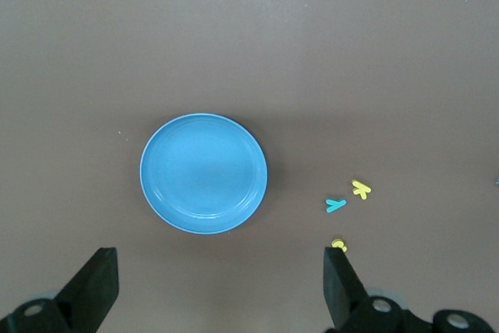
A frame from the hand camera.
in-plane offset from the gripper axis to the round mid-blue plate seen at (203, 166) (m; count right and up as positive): -0.05, -0.04
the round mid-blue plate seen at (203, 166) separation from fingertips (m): 0.39
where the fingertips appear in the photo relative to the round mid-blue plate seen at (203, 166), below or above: below
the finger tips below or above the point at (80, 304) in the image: above
